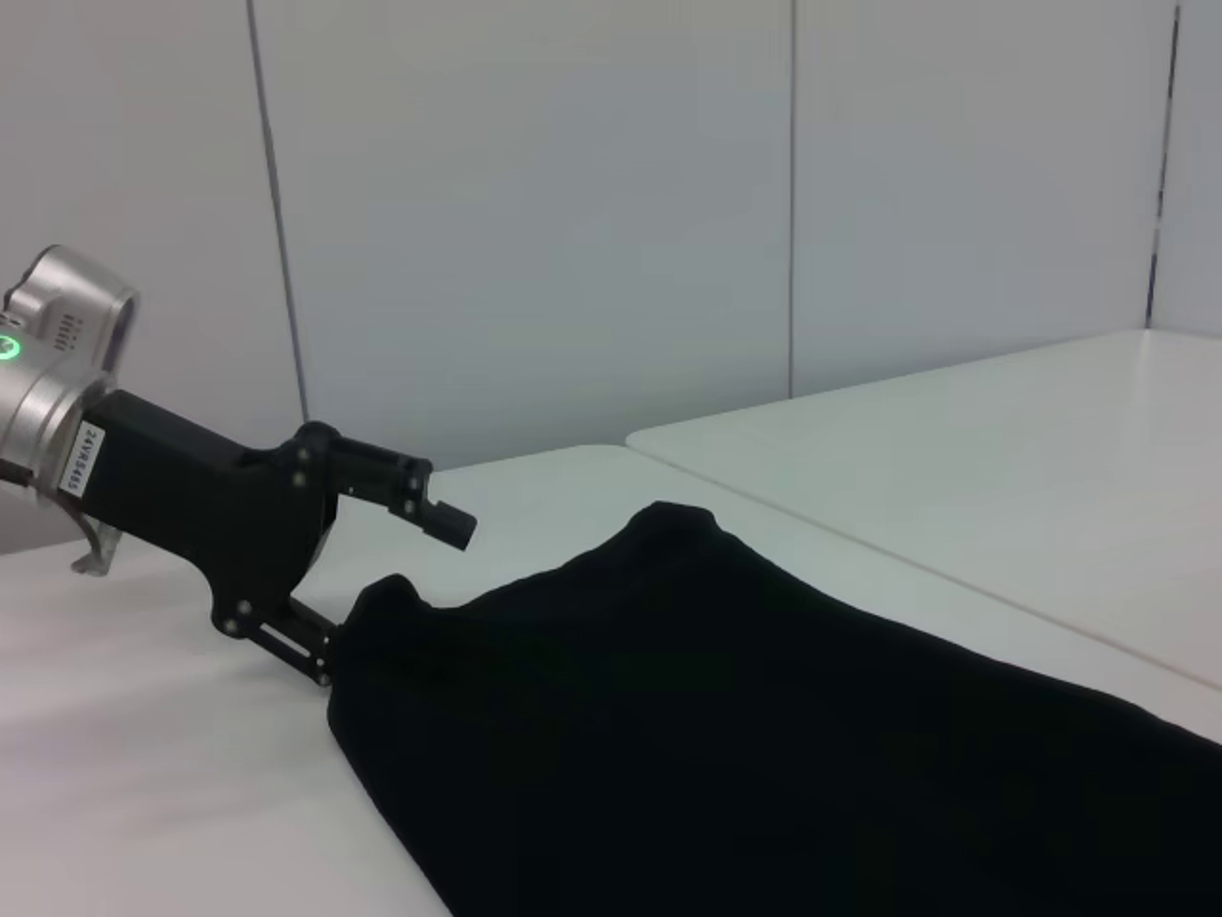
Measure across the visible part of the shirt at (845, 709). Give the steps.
Actual size ≈ 30.3 cm
Endpoints: (329, 709), (1142, 709)
Apparent size = 1142 - 329 = 813 px
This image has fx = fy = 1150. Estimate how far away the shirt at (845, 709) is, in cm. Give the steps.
Depth = focal length * actual size / apparent size = 1150 * 30.3 / 813 = 42.9 cm
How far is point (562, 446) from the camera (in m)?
0.870
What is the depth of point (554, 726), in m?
0.428
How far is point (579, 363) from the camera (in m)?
0.860
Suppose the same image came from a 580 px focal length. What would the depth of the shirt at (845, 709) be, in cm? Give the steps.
Depth = focal length * actual size / apparent size = 580 * 30.3 / 813 = 21.6 cm
